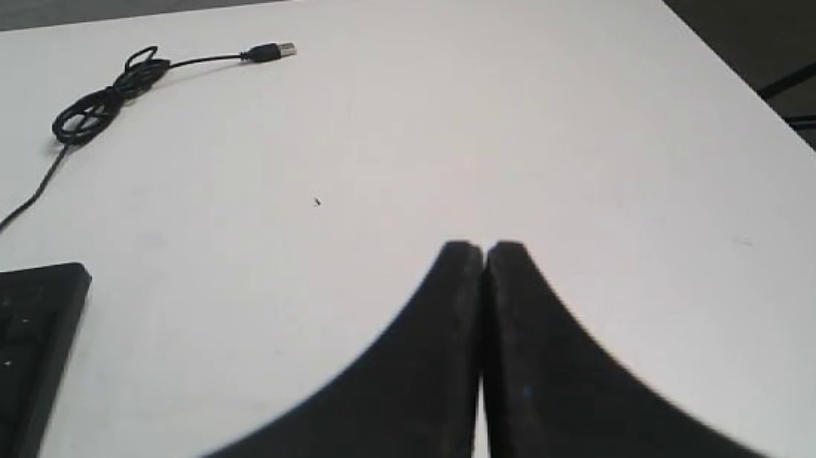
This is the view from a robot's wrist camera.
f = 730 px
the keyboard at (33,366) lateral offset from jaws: Left 0.177 metres
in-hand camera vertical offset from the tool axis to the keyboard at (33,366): Down 0.121 metres
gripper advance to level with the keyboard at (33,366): 0.147 metres
